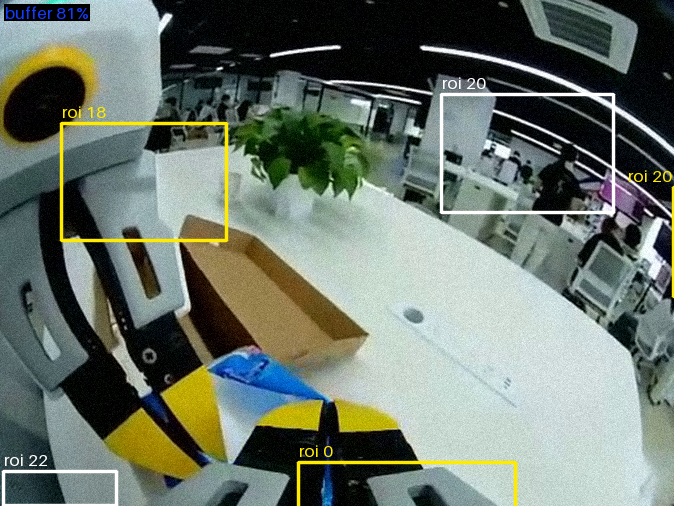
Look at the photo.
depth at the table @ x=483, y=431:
27.7 cm
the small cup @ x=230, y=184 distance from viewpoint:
74.7 cm
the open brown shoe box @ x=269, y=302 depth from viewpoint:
37.5 cm
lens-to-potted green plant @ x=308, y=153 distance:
61.7 cm
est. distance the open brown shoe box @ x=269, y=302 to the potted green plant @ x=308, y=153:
39.1 cm
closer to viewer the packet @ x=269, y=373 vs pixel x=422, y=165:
The packet @ x=269, y=373
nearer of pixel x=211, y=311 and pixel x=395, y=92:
Pixel x=211, y=311
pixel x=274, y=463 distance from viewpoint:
5.6 cm
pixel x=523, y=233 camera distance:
220.1 cm
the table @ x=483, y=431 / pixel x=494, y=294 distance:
40.4 cm
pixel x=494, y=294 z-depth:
60.2 cm
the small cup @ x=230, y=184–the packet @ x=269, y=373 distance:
72.7 cm
